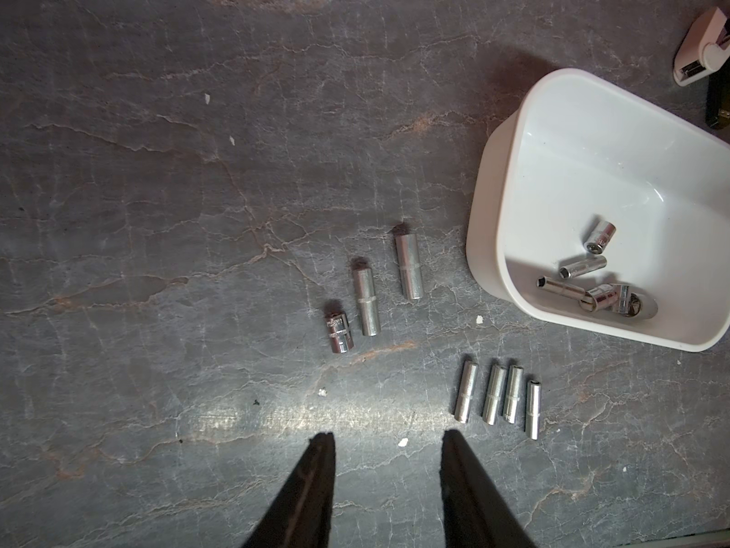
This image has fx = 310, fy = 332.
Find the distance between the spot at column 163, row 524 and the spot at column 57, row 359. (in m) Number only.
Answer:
0.123
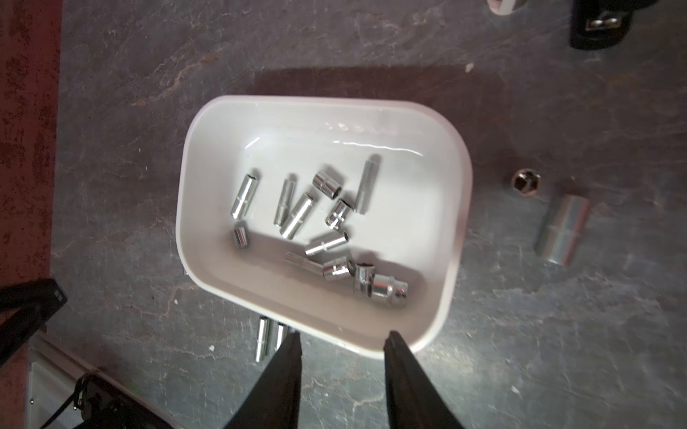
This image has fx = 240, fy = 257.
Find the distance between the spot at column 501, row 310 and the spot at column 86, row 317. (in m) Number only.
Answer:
0.624
